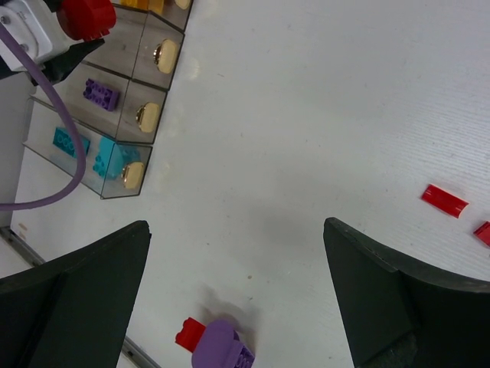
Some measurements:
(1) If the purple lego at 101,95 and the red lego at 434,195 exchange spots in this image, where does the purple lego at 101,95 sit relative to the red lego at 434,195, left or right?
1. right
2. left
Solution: 1
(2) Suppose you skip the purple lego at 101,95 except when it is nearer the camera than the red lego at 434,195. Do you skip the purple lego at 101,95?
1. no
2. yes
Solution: 2
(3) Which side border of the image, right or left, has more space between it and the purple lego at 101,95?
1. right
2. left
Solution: 1
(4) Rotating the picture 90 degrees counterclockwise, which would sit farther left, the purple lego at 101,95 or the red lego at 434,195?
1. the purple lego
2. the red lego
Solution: 1
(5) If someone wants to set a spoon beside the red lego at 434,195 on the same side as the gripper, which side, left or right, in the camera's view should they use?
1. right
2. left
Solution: 2
